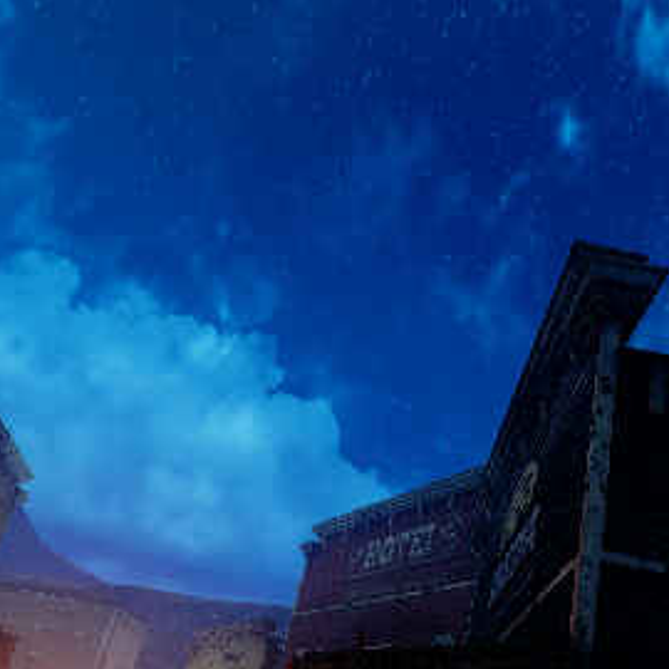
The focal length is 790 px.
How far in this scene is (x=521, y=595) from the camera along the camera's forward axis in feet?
32.9

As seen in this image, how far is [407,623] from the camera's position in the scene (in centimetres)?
2620

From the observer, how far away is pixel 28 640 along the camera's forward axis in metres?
55.0

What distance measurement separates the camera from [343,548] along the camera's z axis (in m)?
33.0

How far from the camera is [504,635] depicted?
1065 centimetres

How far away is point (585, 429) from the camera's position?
797 cm

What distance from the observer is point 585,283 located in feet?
26.7
